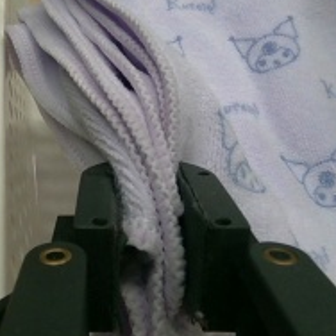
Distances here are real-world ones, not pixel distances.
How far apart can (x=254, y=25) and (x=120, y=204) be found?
127 mm

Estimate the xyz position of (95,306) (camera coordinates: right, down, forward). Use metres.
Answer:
(-0.015, 0.028, 0.077)

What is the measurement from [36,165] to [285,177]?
0.13 metres

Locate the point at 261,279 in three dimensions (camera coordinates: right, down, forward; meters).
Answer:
(0.015, 0.019, 0.068)

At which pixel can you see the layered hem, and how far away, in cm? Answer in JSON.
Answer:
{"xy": [154, 218], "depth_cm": 9.1}

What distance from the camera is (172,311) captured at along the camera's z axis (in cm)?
8.9

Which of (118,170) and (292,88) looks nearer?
(118,170)

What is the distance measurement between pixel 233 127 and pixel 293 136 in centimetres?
3.1

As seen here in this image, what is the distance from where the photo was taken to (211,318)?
0.08 m

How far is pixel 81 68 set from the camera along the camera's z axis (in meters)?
0.11

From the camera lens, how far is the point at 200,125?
14.1 cm

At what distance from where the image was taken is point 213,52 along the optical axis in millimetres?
176

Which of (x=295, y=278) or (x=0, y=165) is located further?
(x=0, y=165)

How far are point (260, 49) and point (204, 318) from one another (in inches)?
5.25

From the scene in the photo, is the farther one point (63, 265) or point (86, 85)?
point (86, 85)

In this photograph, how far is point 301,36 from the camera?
18.5cm

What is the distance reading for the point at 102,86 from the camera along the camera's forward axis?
0.10 metres

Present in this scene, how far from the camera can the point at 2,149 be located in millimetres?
114
